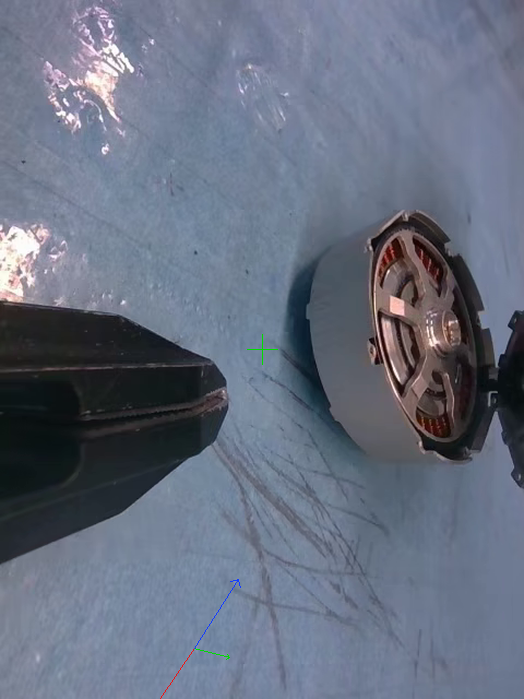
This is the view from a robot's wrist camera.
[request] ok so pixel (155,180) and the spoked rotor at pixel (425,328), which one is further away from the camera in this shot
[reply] the spoked rotor at pixel (425,328)
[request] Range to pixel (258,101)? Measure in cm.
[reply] 16.6 centimeters
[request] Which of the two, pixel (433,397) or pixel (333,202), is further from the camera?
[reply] pixel (333,202)
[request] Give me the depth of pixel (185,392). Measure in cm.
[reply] 7.8 centimeters
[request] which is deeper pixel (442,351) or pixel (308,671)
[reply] pixel (442,351)
